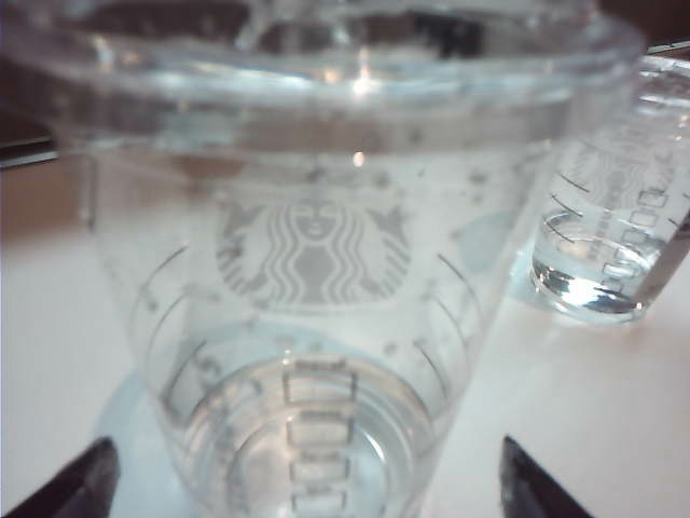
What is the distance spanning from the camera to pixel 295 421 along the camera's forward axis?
193 millimetres

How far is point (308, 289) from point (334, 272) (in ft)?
0.07

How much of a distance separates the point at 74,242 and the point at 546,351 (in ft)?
0.88

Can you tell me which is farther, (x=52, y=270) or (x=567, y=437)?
(x=52, y=270)

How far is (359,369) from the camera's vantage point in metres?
0.22

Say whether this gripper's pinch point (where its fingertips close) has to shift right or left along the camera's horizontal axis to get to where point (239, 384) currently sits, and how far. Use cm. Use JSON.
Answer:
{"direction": "left", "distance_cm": 3.9}

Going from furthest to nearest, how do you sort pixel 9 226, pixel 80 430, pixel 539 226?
pixel 9 226
pixel 539 226
pixel 80 430

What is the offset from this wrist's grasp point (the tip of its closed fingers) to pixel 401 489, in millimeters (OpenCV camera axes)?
(26, 42, 78)

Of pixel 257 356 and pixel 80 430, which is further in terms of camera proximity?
pixel 257 356

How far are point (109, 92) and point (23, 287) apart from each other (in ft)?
0.53

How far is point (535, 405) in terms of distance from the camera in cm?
20.8

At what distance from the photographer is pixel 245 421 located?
192 mm

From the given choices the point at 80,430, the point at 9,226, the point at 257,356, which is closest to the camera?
the point at 80,430

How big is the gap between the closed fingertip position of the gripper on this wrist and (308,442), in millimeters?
96

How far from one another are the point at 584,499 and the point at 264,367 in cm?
13.3

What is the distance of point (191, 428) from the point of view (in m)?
0.19

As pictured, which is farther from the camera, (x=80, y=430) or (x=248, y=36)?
(x=248, y=36)

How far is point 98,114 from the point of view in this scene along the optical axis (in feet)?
1.16

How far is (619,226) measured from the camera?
8.83 inches

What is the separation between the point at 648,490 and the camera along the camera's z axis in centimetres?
17.8

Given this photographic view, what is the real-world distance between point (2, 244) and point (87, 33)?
158 mm

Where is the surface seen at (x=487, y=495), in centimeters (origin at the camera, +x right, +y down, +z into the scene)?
(4.7, 8.3, 17.2)

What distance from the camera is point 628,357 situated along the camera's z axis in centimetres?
23.6

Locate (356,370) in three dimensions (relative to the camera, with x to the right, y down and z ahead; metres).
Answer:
(0.001, 0.049, 0.217)

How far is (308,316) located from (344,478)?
0.291ft

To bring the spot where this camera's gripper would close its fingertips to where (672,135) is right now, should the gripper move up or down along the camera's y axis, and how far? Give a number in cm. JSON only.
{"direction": "up", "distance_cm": 8.6}

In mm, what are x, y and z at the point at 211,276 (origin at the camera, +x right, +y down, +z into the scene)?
(-78, 9, 268)
